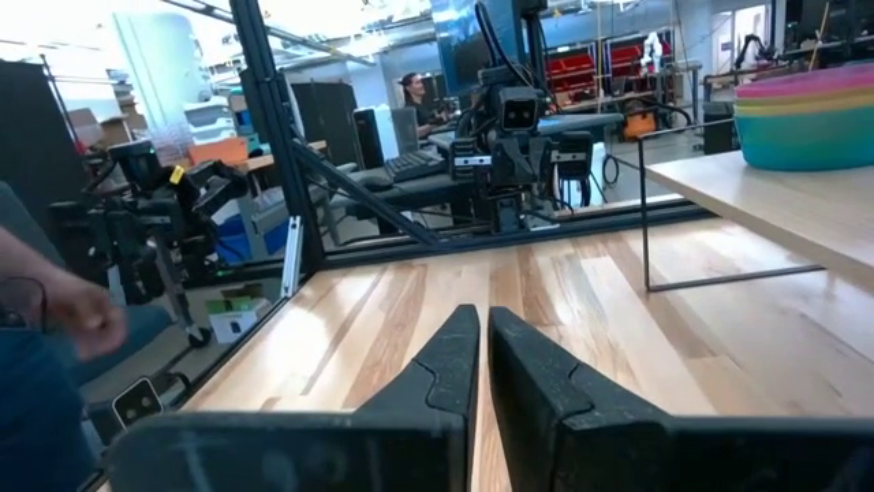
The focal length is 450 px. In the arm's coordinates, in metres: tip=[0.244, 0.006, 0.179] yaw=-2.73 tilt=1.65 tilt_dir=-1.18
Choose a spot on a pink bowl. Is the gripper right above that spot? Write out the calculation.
Pink bowl: at (851, 77)
Where the gripper would land: below the picture
Error right in the picture ≈ 0.304 m
Error up in the picture ≈ 0.252 m
Picture right, in the arm's axes = (cos(yaw), sin(yaw)) = (cos(-2.73), sin(-2.73)) = (-0.916, -0.400)
Picture up, in the arm's axes = (-sin(yaw), cos(yaw)) = (0.400, -0.916)
Move = error right * picture right + error up * picture up = 0.304 * (-0.916, -0.400) + 0.252 * (0.400, -0.916) = (-0.178, -0.352) m
New position = tip + move = (0.244, 0.006) + (-0.178, -0.352) = (0.066, -0.346) m
Distance to move = sqrt((-0.178)^2 + (-0.352)^2) = 0.394 m
Lined up (within 0.02 m)? 0.394 >= 0.02, so no
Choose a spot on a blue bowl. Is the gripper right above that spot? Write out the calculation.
Blue bowl: at (817, 141)
Where the gripper would land: below the picture
Error right in the picture ≈ 0.279 m
Error up in the picture ≈ 0.248 m
Picture right, in the arm's axes = (cos(yaw), sin(yaw)) = (cos(-2.73), sin(-2.73)) = (-0.916, -0.400)
Picture up, in the arm's axes = (-sin(yaw), cos(yaw)) = (0.400, -0.916)
Move = error right * picture right + error up * picture up = 0.279 * (-0.916, -0.400) + 0.248 * (0.400, -0.916) = (-0.156, -0.339) m
New position = tip + move = (0.244, 0.006) + (-0.156, -0.339) = (0.088, -0.333) m
Distance to move = sqrt((-0.156)^2 + (-0.339)^2) = 0.373 m
Lined up (within 0.02 m)? 0.373 >= 0.02, so no
